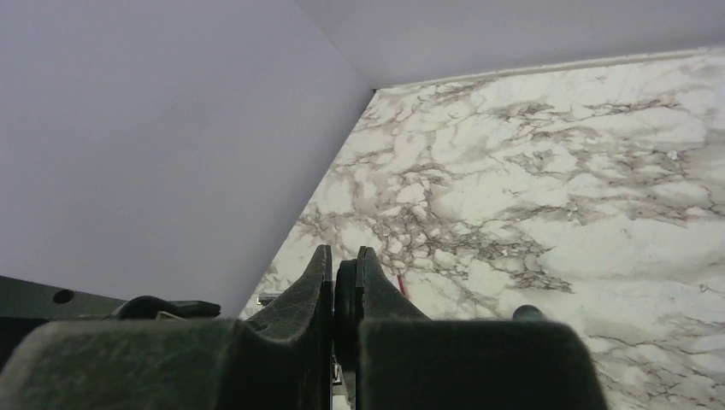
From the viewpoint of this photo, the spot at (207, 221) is 72 cm away.
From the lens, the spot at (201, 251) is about 72 cm away.
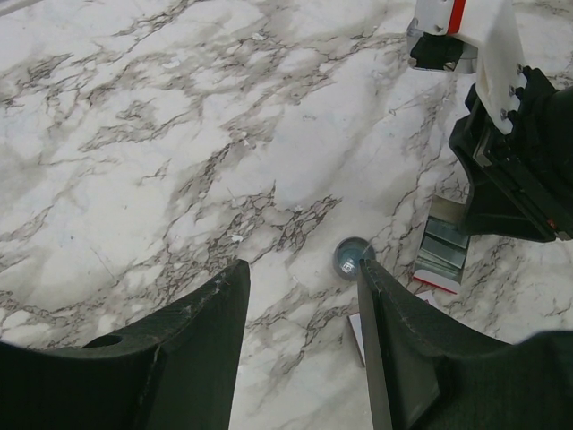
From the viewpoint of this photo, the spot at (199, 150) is 34 cm away.
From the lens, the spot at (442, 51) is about 19 cm away.
